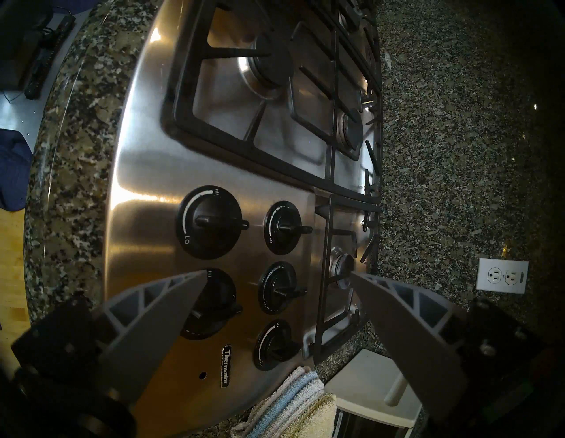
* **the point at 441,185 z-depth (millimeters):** 458
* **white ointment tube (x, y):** Not in frame.
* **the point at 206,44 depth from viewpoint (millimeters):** 159
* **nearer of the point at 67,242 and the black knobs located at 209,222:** point at 67,242
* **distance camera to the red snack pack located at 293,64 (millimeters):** Not in this picture.
